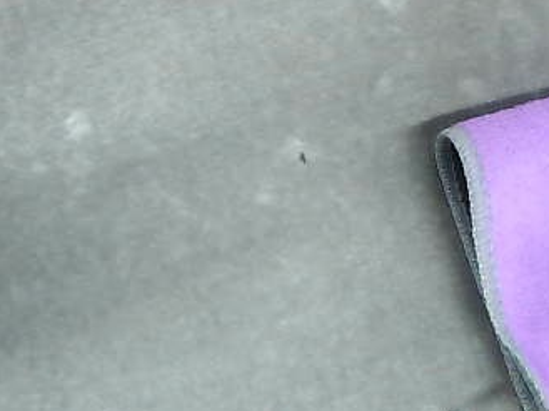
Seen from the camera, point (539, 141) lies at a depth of 27.4 cm.
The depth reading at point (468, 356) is 27.7 cm.
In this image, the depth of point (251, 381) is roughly 26.5 cm.
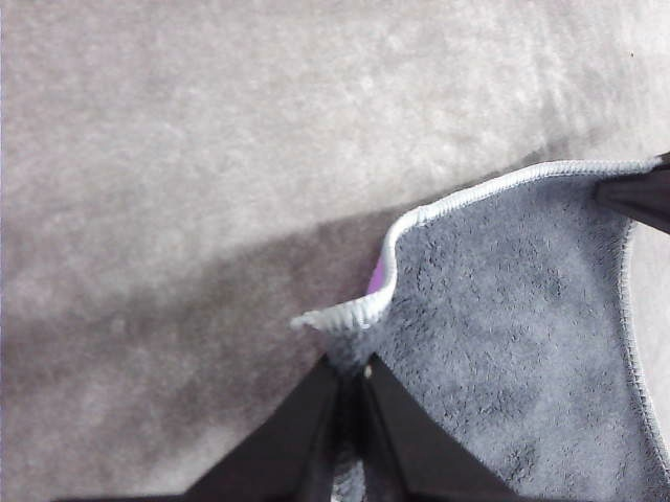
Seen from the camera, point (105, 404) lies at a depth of 11.2 cm.
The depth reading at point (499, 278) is 20.2 cm.
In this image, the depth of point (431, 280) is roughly 17.7 cm.
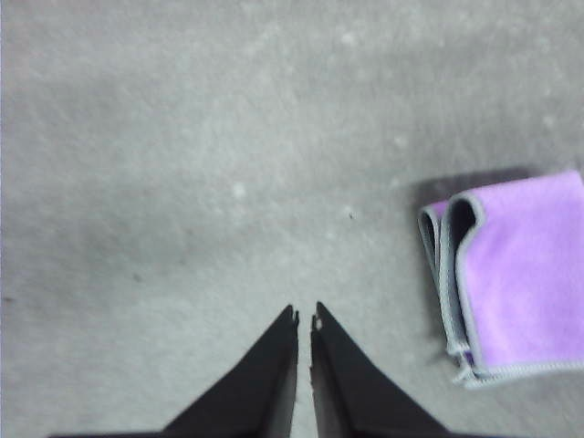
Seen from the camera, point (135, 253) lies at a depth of 27.0 cm.
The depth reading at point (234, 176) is 29.0 cm.
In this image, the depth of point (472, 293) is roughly 28.8 cm.
